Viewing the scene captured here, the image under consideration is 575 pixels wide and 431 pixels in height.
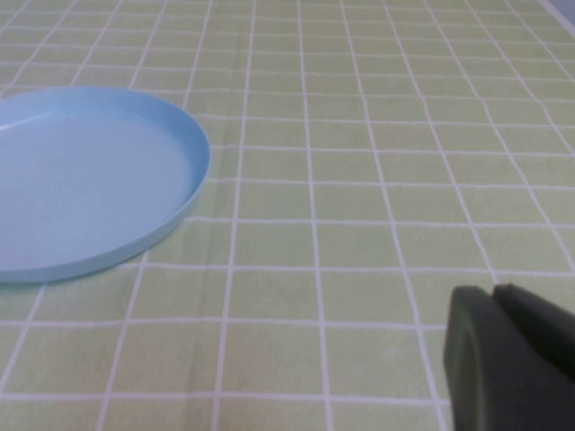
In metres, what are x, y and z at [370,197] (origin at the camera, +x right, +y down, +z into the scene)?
(0.056, -0.019, 0.360)

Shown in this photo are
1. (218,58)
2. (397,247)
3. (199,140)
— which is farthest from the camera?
(218,58)

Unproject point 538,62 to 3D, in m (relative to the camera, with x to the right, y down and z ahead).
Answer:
(0.239, -0.156, 0.520)

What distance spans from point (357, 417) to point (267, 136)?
22.7 cm

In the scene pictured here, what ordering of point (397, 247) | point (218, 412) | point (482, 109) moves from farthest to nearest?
1. point (482, 109)
2. point (397, 247)
3. point (218, 412)

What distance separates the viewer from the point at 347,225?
0.34m

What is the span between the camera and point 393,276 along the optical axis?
0.31 m

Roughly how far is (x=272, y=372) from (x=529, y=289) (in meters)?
0.15

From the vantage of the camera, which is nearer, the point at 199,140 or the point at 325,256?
the point at 325,256

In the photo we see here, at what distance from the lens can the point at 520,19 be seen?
0.60 metres

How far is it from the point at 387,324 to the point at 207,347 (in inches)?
3.67

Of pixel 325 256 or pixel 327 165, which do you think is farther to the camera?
pixel 327 165

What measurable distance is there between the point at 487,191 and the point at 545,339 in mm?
298

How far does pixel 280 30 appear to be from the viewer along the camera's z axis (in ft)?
1.79

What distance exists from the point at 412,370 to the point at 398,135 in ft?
0.69

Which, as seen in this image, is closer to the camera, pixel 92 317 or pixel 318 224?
pixel 92 317

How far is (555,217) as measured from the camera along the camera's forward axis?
354 mm

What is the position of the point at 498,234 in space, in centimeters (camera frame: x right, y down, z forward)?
(13.1, 0.5, 33.9)

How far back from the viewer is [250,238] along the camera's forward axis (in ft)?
1.07

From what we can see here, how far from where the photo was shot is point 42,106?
1.338ft

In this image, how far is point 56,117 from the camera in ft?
1.34

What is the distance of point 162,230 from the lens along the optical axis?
12.45 inches

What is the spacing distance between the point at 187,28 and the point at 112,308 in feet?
1.15
